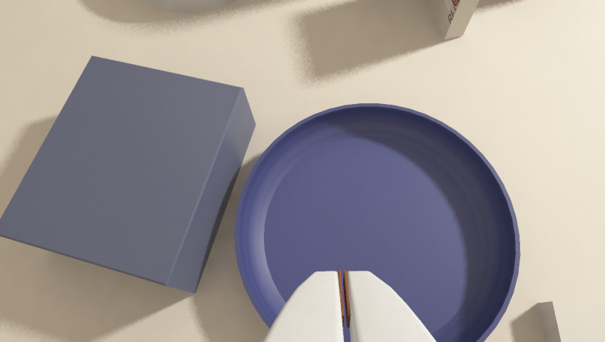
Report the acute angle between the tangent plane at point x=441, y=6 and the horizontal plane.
90 deg
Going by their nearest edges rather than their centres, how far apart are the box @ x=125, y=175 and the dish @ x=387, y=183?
1.1 cm
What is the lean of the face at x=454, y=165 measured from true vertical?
51 deg
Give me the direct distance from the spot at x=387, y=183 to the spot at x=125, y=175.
12.9 cm
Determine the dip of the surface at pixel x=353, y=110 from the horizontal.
82 deg
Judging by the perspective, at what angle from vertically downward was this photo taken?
22 deg
